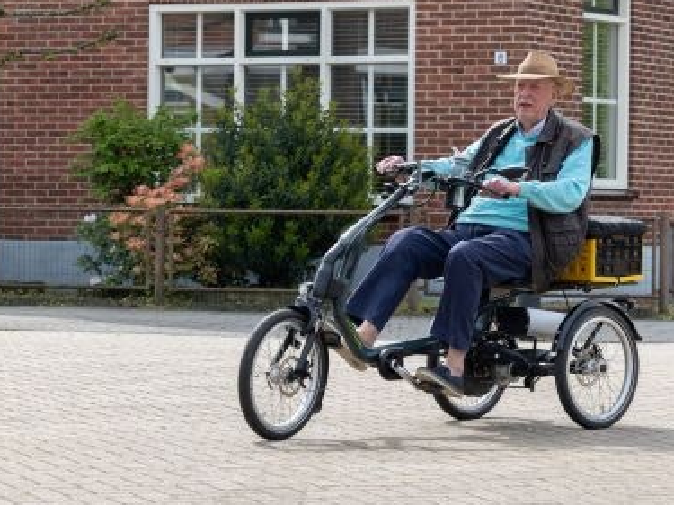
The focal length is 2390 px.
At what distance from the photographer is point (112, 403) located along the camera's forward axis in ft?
41.5

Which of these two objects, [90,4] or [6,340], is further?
[90,4]

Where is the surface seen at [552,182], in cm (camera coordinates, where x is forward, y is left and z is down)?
(1130, -102, -33)

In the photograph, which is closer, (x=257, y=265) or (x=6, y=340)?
(x=6, y=340)

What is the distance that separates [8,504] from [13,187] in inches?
634

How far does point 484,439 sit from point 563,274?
1045 millimetres

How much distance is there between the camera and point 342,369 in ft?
50.0

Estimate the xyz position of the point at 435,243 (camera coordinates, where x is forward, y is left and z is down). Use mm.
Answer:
(11418, -472, -43)

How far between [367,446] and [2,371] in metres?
4.39

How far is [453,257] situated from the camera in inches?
439

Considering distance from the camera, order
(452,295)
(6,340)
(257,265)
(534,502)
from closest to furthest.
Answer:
(534,502)
(452,295)
(6,340)
(257,265)

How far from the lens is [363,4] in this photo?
2301 centimetres

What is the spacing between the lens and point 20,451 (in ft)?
34.3

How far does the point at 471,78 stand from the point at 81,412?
35.9ft

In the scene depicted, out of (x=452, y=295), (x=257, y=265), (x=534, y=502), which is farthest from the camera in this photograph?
(x=257, y=265)

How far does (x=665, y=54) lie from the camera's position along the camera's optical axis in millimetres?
24140

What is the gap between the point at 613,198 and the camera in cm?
2346

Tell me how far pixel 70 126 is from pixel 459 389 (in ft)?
45.3

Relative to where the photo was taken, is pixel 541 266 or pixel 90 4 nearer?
pixel 541 266

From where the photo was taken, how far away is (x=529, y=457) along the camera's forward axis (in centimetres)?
1043

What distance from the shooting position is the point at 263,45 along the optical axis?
77.5 ft

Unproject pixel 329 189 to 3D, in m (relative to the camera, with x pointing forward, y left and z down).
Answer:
(21.42, 0.06, -0.56)

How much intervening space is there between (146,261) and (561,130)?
10450 mm
